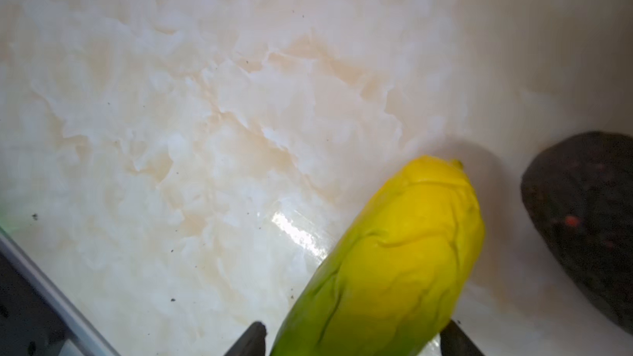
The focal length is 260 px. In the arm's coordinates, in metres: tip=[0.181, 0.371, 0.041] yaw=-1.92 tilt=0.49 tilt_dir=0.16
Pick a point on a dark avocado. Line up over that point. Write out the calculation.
Dark avocado: at (631, 236)
Where the gripper would land: (347, 335)
Offset right in the picture ≈ 0.074 m
Offset up in the picture ≈ 0.041 m
Picture right, in the arm's axes = (cos(yaw), sin(yaw)) = (cos(-1.92), sin(-1.92)) = (-0.342, -0.940)
Picture up, in the arm's axes = (-sin(yaw), cos(yaw)) = (0.940, -0.342)
Move = offset right * picture right + offset up * picture up = 0.074 * (-0.342, -0.940) + 0.041 * (0.940, -0.342) = (0.013, -0.084) m
Target = tip + move = (0.181, 0.371) + (0.013, -0.084) = (0.194, 0.287) m
Distance to move = sqrt(0.013^2 + (-0.084)^2) = 0.085 m
Lined up before the move (within 0.02 m)? 0.085 >= 0.02, so no
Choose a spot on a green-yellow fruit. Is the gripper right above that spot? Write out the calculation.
Green-yellow fruit: at (382, 277)
Where the gripper would land: (347, 335)
Offset right in the picture ≈ 0.015 m
Offset up in the picture ≈ 0.027 m
Picture right, in the arm's axes = (cos(yaw), sin(yaw)) = (cos(-1.92), sin(-1.92)) = (-0.342, -0.940)
Picture up, in the arm's axes = (-sin(yaw), cos(yaw)) = (0.940, -0.342)
Move = offset right * picture right + offset up * picture up = 0.015 * (-0.342, -0.940) + 0.027 * (0.940, -0.342) = (0.020, -0.023) m
Target = tip + move = (0.181, 0.371) + (0.020, -0.023) = (0.201, 0.348) m
Distance to move = sqrt(0.020^2 + (-0.023)^2) = 0.030 m
Lined up (within 0.02 m)? 0.030 >= 0.02, so no
